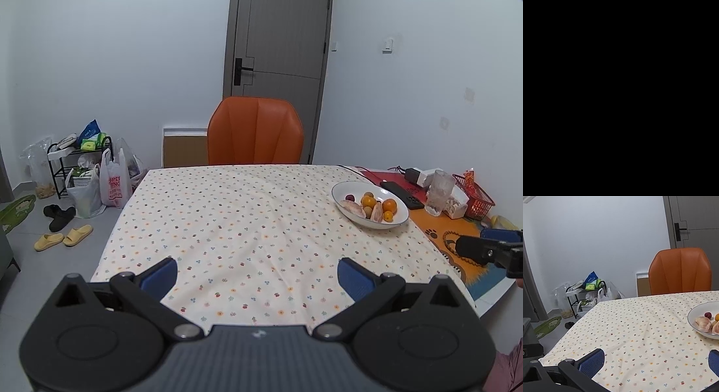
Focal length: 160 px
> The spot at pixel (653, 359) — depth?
The camera is 39 centimeters from the spot at pixel (653, 359).
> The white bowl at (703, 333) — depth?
The camera is 38 centimeters from the white bowl at (703, 333).
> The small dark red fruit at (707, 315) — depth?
The camera is 47 centimeters from the small dark red fruit at (707, 315).
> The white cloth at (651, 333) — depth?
The camera is 50 centimeters from the white cloth at (651, 333).
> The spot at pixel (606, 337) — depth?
The camera is 56 centimeters from the spot at pixel (606, 337).
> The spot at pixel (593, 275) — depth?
The camera is 244 centimeters from the spot at pixel (593, 275).
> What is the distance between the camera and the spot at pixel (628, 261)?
It's 223 centimeters away.
